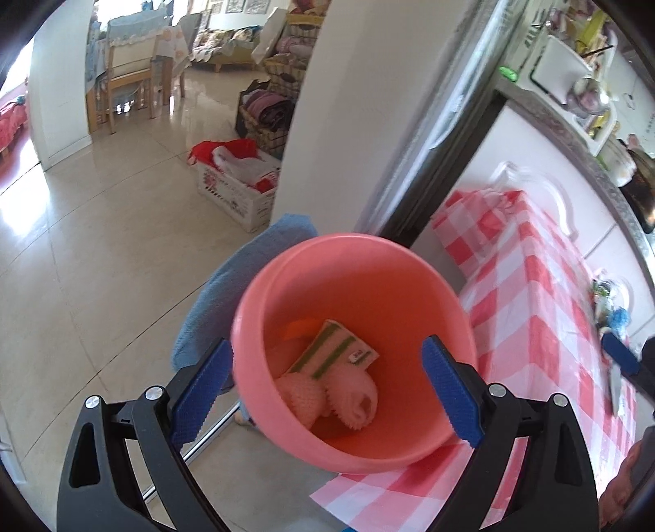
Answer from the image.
The distance between the lens and the pink bin at x=352, y=287 is 30.0 cm.
The depth at the blue cloth at x=238, y=282 is 21.7 cm.
Of the orange scrap at x=301, y=327 and the spot at pixel x=449, y=154, the one with the larger depth is the spot at pixel x=449, y=154.
The estimated depth of the red-and-white checked cloth at x=545, y=295 from the camera is 19.7 cm.
The distance from the camera to the green-striped packet at x=332, y=352 is 35.2 cm.
The estimated depth of the spot at pixel x=184, y=147 from the camera is 115.7 cm.
